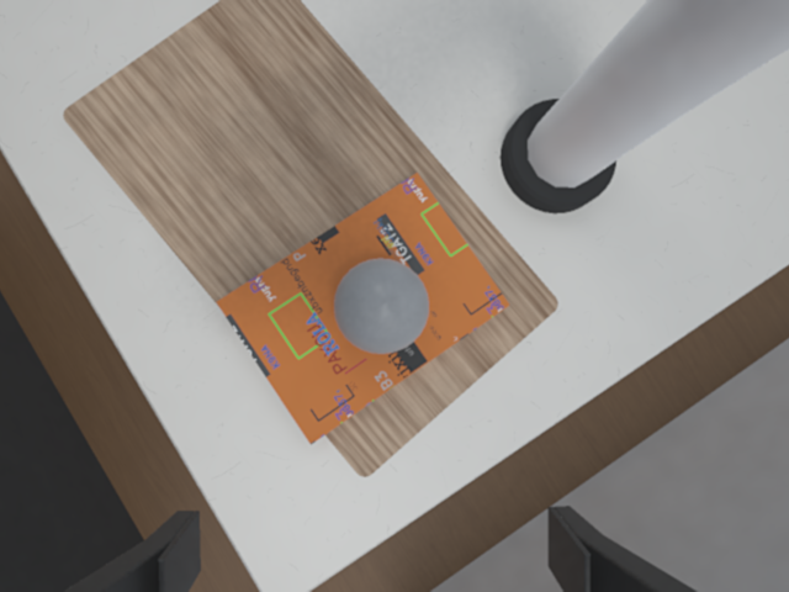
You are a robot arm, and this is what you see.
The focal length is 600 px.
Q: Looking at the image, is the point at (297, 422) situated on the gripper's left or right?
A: Left.
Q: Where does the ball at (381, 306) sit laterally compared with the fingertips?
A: Right: 0.6 centimeters.
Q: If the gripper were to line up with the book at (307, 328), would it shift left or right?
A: Left.
